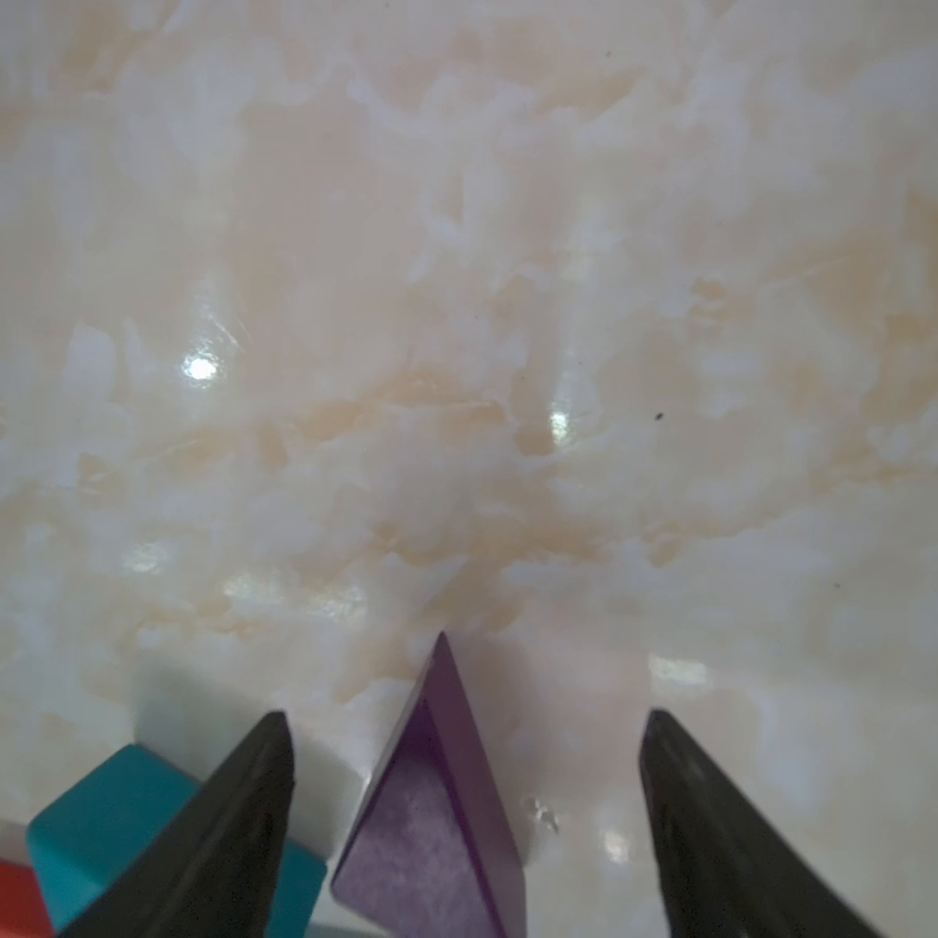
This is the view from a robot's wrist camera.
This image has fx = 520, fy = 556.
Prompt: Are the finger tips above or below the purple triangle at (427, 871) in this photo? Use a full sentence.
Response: The finger tips appear above the purple triangle at (427, 871) in the photo.

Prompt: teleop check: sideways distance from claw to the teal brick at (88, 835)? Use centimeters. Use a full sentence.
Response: The lateral move that lines the hand up with the teal brick at (88, 835) is 7.8 cm to the left.

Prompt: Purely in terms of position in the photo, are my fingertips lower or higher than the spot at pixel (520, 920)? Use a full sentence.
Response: In the photo, the fingertips appear higher than the spot at pixel (520, 920).

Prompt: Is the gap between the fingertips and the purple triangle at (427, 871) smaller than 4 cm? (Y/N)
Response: Y

